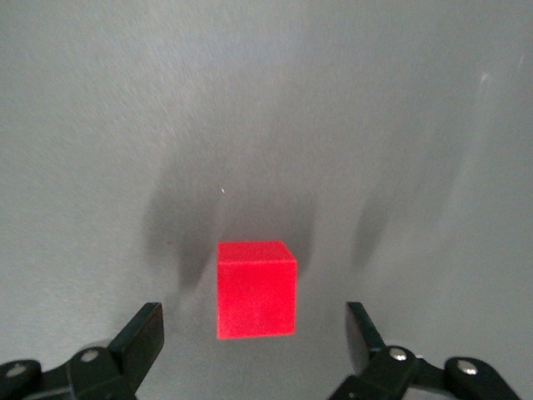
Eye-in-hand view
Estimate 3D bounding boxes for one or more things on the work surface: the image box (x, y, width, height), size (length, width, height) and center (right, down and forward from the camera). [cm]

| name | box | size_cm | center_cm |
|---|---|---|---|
| red cube | [217, 241, 80, 98] | [3.3, 3.2, 4.3] | [-0.7, 3.8, 15.3] |

